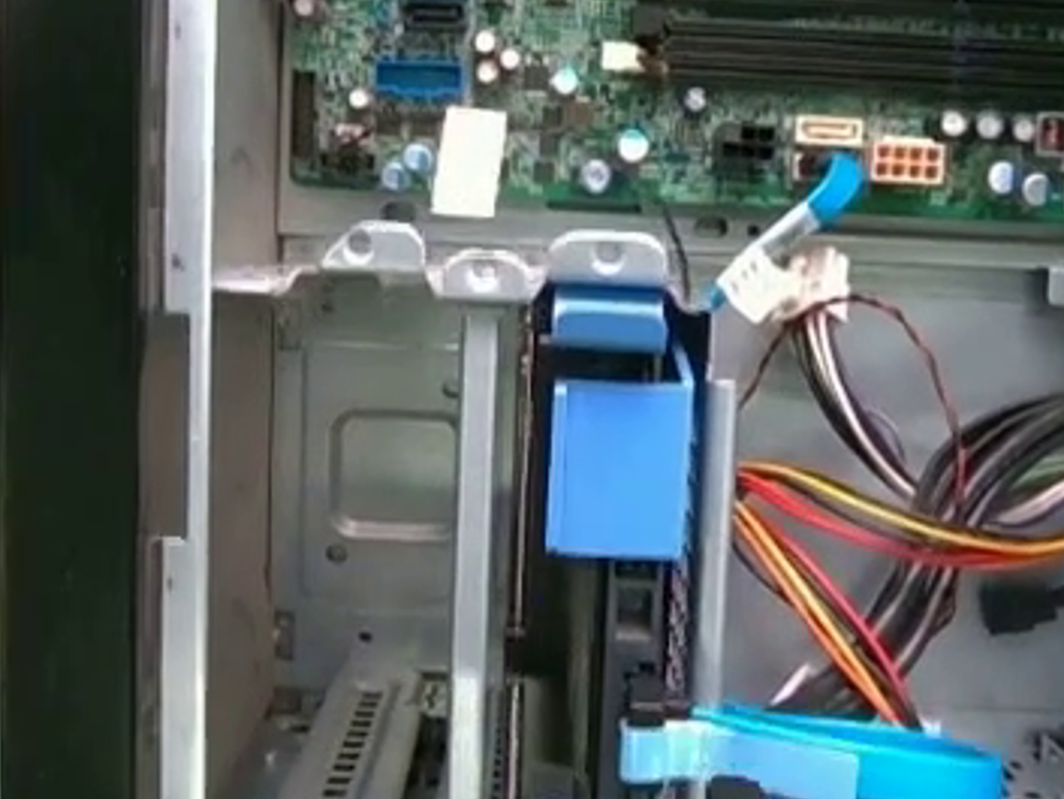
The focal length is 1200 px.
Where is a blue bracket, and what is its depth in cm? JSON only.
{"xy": [824, 761], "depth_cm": 16.7}
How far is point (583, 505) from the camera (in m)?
0.18
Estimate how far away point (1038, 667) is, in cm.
34.2
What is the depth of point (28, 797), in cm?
16.2
